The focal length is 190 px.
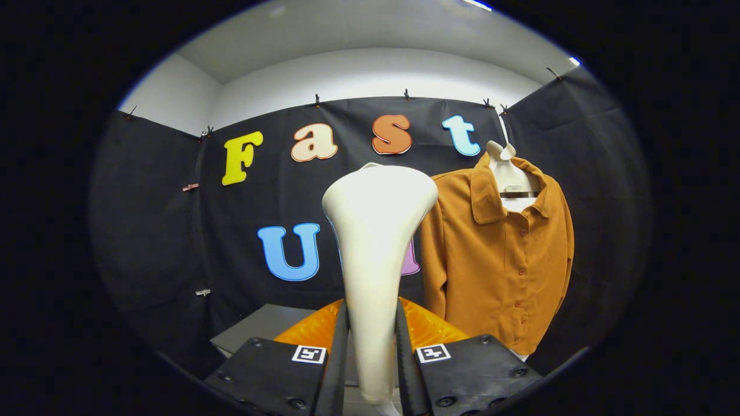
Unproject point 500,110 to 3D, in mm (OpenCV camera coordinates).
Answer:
(926, -825, 981)

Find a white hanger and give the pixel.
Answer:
[509, 174]

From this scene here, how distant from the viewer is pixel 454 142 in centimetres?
93.5

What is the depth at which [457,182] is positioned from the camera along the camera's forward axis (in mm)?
364

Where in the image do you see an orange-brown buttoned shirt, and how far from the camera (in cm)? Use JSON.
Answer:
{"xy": [504, 263], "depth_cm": 31.8}

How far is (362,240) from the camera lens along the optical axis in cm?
12.7

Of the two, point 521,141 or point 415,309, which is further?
point 521,141

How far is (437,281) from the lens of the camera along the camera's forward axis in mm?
322

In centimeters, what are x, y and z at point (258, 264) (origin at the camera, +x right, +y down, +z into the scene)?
(-59.1, 33.6, 86.4)

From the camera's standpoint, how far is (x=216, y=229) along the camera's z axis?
33.69 inches

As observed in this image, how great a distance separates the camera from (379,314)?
0.344 ft

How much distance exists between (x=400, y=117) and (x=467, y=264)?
0.92 meters

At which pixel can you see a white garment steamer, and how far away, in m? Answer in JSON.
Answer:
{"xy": [374, 257], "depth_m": 0.121}

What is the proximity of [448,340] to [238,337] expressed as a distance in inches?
21.40

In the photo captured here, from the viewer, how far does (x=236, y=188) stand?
87.7cm

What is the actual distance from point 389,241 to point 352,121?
0.98m

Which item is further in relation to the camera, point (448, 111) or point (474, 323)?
point (448, 111)

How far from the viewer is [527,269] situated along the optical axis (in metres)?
0.30

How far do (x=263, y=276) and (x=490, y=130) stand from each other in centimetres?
163.8

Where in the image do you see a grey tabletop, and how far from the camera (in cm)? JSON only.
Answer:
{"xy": [261, 328], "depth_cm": 37.8}

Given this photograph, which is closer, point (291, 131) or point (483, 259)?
point (483, 259)
